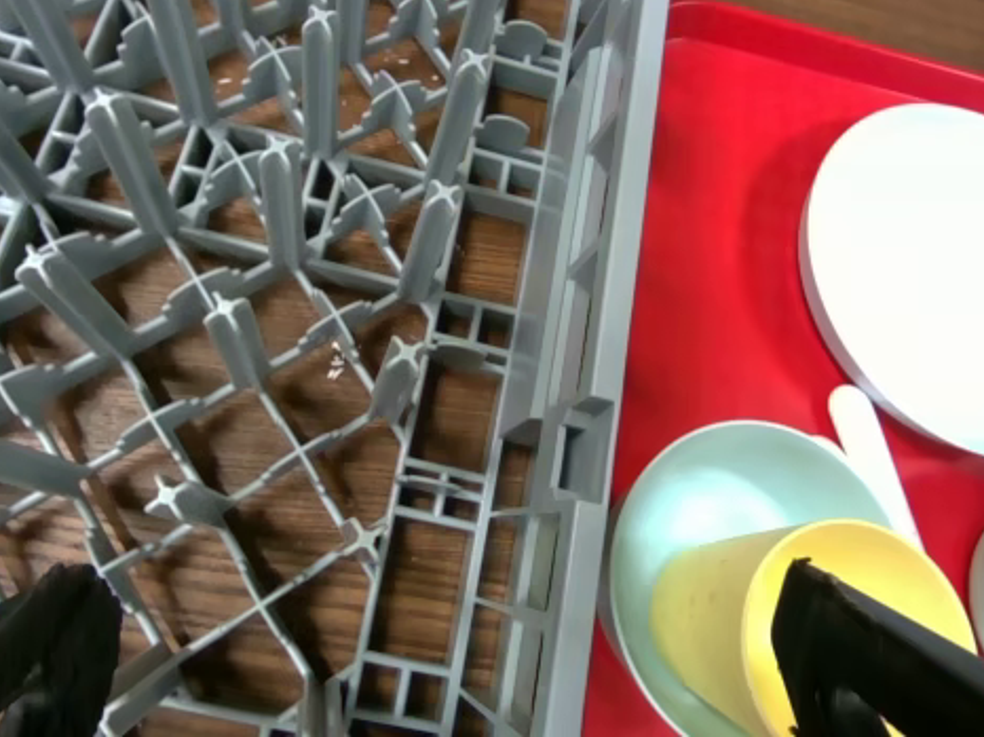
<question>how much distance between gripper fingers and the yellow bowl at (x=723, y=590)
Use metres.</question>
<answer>About 0.153 metres straight-line.</answer>
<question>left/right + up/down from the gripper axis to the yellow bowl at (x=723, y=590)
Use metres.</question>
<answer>It's 0.087 metres to the right and 0.087 metres down in the gripper's frame.</answer>
